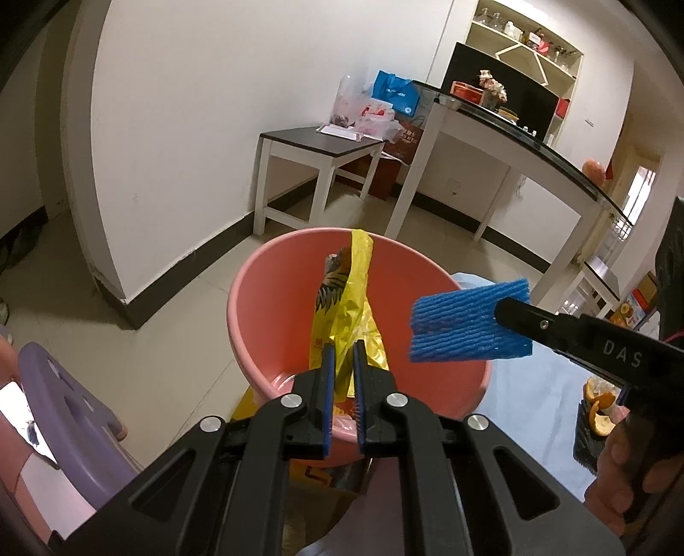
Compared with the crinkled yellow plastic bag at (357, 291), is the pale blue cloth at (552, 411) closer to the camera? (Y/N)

N

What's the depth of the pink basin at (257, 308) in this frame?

22.1 cm

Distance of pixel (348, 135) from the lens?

114.1 cm

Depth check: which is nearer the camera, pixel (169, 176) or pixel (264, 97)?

pixel (169, 176)

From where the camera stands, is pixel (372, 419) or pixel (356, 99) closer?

pixel (372, 419)

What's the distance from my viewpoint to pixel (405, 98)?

137.2 cm

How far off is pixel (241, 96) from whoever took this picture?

61.4 cm

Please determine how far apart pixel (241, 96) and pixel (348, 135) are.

64.1 cm

